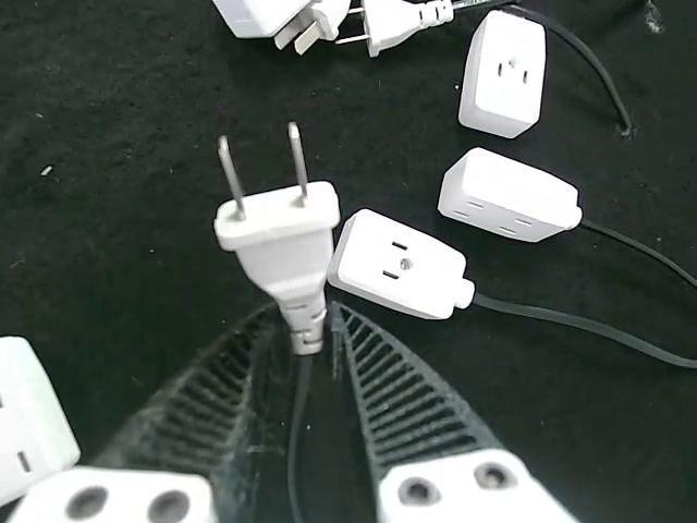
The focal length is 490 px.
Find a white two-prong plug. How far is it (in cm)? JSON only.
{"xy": [273, 233], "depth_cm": 10.2}
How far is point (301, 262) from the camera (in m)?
0.108
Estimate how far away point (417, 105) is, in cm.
21.7
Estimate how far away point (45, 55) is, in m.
0.190
